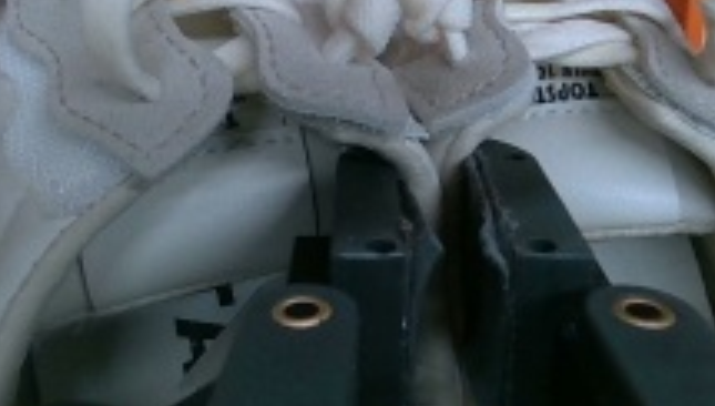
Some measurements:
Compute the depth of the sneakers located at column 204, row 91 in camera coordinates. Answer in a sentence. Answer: The sneakers located at column 204, row 91 is at a depth of 9.0 centimetres.
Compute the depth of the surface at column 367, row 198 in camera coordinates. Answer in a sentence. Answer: The surface at column 367, row 198 is at a depth of 8.8 centimetres.
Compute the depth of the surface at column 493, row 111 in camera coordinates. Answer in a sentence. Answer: The surface at column 493, row 111 is at a depth of 9.8 centimetres.
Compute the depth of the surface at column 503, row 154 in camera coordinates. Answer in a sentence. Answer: The surface at column 503, row 154 is at a depth of 9.8 centimetres.
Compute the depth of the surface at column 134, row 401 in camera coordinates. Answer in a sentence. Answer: The surface at column 134, row 401 is at a depth of 9.5 centimetres.
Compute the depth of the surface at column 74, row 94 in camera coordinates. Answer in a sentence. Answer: The surface at column 74, row 94 is at a depth of 9.0 centimetres.
